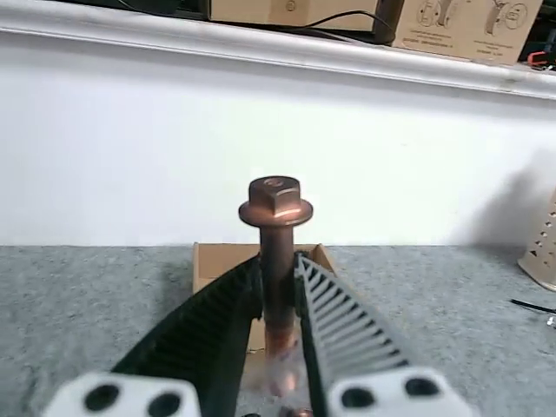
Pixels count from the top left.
From this vantage point, how far off is the box at [217, 257], in centimetres? Just the number.
45.6

In terms of distance from the camera, does the point at [235, 135] exceed the point at [500, 218]? Yes or no?
No.

Where along the depth axis is the point at [328, 38], counting from the camera, in centimetres? Just the number.
48.5

Give me the range from the camera to the point at [71, 307]. Use centimetres. Just the number.
39.5

Looking at this photo, what's the depth of the point at [265, 82], in centimetres? Just the number.
47.4

